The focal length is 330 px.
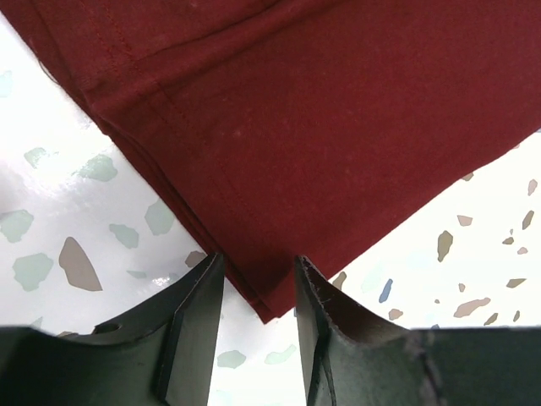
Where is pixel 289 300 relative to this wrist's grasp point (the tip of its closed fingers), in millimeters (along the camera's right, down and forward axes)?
(15, 26, 26)

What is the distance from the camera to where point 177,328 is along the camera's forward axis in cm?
7.5

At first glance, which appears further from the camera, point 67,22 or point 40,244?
point 40,244

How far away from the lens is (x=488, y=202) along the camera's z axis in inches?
7.98

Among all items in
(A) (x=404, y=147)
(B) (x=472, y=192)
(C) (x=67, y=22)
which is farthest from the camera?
(B) (x=472, y=192)

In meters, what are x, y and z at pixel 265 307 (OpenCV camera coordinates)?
(-0.006, 0.053, 0.172)

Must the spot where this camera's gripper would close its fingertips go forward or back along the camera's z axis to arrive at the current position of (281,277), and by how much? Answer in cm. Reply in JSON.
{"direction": "forward", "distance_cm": 2.2}

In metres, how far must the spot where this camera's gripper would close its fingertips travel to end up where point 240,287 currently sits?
0.026

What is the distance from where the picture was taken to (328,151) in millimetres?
158

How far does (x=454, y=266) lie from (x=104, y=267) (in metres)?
0.201

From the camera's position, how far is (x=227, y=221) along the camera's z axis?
0.501 ft

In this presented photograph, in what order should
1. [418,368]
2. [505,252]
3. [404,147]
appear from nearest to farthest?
[418,368] < [404,147] < [505,252]

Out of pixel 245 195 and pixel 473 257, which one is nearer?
pixel 245 195

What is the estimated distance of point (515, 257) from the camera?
22.4 cm

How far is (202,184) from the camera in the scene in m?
0.144

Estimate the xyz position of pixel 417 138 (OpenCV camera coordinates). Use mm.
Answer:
(74, -35, 171)

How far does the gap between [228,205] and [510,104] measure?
0.546 ft

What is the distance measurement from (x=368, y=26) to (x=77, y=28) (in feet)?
0.388

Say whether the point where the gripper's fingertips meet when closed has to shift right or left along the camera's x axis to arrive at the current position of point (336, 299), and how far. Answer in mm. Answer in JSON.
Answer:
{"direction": "right", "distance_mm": 25}

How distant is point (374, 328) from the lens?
7.0 centimetres

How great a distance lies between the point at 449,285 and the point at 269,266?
0.127m

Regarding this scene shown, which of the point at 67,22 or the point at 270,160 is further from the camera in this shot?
the point at 270,160

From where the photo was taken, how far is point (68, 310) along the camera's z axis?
0.479 ft

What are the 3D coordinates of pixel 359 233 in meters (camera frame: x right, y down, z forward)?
(0.045, 0.015, 0.176)

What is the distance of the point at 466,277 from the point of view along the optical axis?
0.708ft

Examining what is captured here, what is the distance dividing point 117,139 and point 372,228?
131mm

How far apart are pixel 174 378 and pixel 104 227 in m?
0.090
